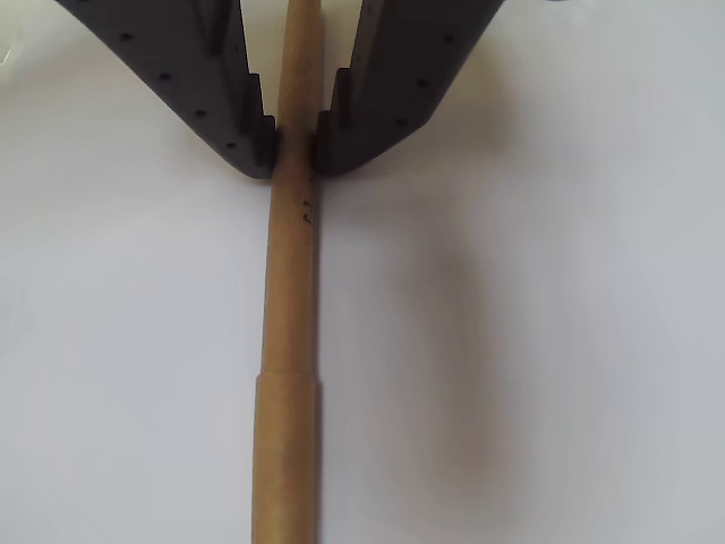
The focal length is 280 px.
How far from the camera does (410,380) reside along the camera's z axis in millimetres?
94

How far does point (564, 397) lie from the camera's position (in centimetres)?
9.3

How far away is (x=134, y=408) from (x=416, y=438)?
0.095 m

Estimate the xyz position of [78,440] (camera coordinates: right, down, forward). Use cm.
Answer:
(-9.2, 5.6, 9.2)

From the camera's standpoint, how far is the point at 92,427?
0.093 meters

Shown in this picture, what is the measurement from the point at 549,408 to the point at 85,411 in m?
0.156

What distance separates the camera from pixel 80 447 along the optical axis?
0.300 ft

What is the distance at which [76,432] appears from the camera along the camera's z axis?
92 mm

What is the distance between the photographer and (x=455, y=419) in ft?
0.301

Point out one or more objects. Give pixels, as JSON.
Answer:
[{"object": "pen", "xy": [291, 285]}]

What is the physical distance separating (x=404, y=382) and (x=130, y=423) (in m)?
0.093

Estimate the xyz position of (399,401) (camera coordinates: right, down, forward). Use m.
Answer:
(0.015, 0.043, 0.093)

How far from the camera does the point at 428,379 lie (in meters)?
0.094

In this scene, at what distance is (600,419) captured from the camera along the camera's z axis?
0.091 m
